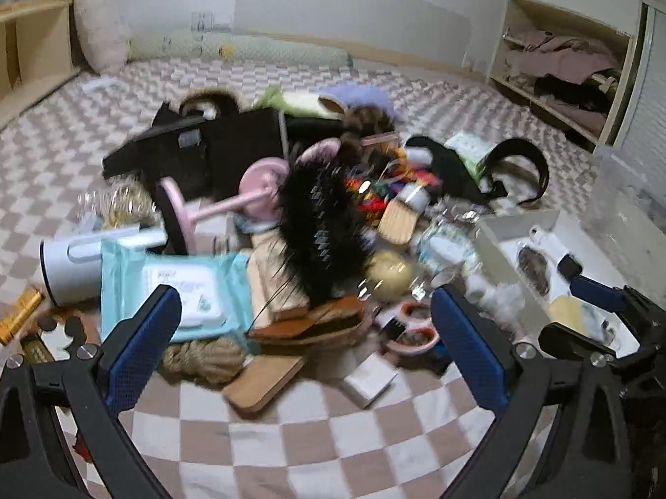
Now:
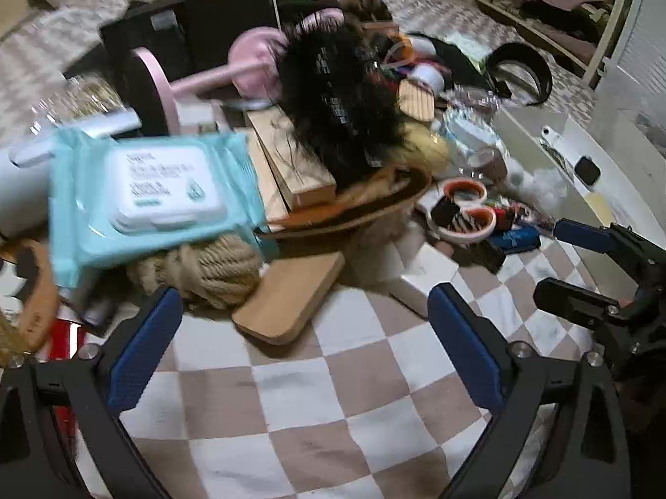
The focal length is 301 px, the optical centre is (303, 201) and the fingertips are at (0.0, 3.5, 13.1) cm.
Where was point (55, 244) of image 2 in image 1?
[102, 327]
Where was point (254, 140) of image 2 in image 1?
[252, 262]
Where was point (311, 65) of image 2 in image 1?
[306, 199]
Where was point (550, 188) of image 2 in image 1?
[509, 301]
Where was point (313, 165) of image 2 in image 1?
[293, 288]
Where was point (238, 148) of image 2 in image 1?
[240, 269]
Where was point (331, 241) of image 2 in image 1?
[297, 348]
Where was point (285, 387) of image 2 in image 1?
[249, 439]
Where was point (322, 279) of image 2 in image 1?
[285, 374]
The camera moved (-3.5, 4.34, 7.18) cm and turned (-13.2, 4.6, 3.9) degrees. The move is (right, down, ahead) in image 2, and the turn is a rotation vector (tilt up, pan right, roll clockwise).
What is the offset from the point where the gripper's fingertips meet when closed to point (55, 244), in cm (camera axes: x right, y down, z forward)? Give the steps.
Match in image 1: (102, 327)
Lens distortion: too large to triangulate
Estimated depth ≈ 11.9 cm
Right of the camera ≈ -13.2 cm
Down from the camera ≈ 2.3 cm
Offset = (right, down, depth) - fingertips = (-13.2, 2.3, 11.9) - (0.0, 3.5, 13.1) = (-13.2, -1.2, -1.2) cm
Between the fingers? no
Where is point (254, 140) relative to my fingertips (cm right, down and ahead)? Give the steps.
Match in image 1: (252, 262)
Lens distortion: too large to triangulate
Estimated depth ≈ 23.3 cm
Right of the camera ≈ -3.9 cm
Down from the camera ≈ -4.9 cm
Offset = (right, down, depth) - fingertips = (-3.9, -4.9, 23.3) - (0.0, 3.5, 13.1) = (-3.9, -8.4, 10.2) cm
Between the fingers? no
